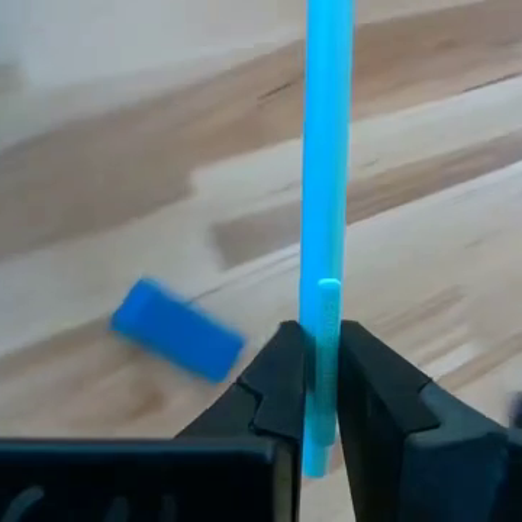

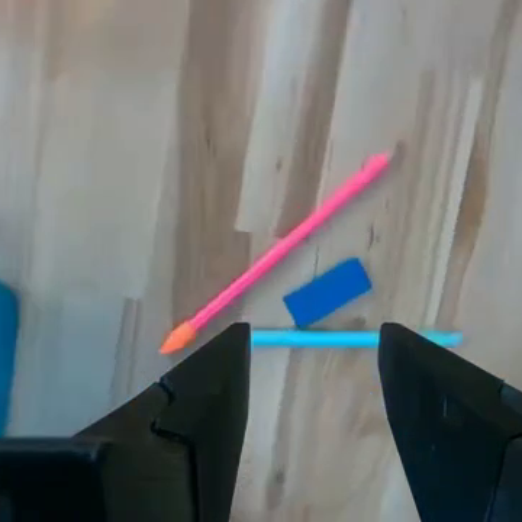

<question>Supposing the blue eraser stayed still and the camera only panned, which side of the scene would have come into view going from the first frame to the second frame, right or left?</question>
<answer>left</answer>
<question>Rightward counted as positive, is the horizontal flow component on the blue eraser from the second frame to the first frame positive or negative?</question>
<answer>negative</answer>
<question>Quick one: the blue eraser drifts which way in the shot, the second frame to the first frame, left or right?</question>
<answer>left</answer>
